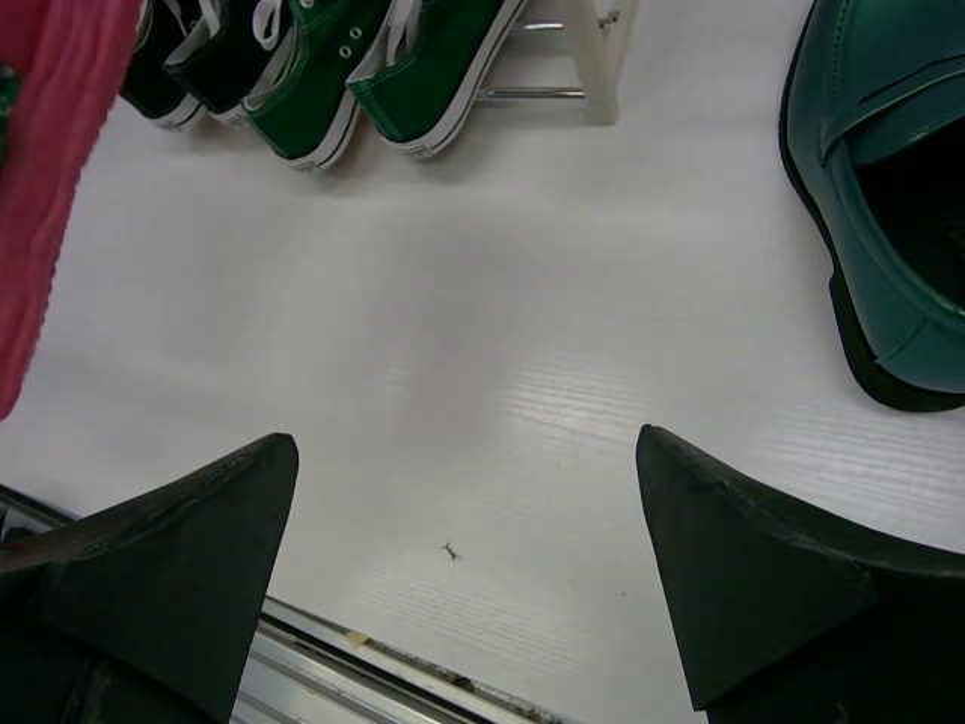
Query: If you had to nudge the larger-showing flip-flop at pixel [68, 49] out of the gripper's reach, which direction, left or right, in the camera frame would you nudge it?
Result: left
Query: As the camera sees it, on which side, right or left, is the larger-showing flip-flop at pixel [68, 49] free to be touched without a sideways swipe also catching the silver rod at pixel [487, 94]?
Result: left
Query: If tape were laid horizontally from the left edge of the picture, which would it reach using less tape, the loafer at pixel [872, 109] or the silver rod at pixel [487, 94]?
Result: the silver rod
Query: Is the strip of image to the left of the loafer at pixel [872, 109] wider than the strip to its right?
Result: yes
